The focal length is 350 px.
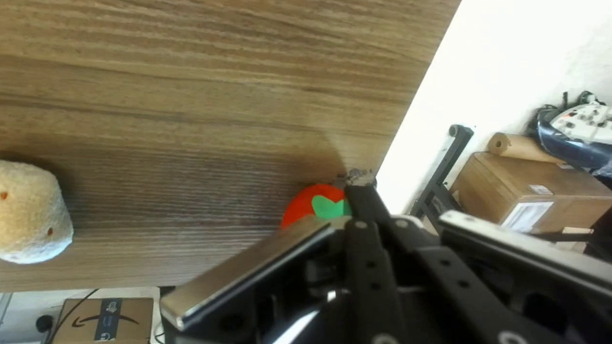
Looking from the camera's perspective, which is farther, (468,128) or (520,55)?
(468,128)

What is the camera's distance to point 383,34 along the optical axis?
0.166 metres

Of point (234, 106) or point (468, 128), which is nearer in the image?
point (234, 106)

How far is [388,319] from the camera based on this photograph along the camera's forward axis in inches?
2.98

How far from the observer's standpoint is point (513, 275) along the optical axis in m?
0.108

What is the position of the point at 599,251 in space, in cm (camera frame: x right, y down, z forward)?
(106.0, 28.6, 128.2)

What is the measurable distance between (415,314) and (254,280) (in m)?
0.042

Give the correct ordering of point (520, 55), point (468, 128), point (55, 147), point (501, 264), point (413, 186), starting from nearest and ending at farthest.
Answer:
point (501, 264) → point (55, 147) → point (520, 55) → point (468, 128) → point (413, 186)

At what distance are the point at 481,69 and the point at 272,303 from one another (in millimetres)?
1089

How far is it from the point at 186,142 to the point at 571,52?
124.2cm

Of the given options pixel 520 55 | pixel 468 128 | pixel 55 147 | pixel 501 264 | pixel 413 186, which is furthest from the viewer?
pixel 413 186

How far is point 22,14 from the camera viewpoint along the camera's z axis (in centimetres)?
13.2

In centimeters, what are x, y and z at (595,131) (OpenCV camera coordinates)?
(95.0, -13.4, 116.4)

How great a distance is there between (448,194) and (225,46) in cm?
121.6

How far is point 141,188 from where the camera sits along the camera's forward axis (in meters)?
0.195

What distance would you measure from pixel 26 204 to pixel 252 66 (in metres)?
0.117

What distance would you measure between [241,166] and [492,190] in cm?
113.6

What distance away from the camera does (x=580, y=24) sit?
0.979m

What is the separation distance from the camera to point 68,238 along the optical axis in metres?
0.182

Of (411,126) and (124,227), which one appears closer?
(124,227)

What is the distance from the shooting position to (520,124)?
118.0cm

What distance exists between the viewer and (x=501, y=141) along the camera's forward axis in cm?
116.8

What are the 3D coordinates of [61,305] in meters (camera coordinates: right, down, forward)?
(-0.860, 0.472, 1.240)
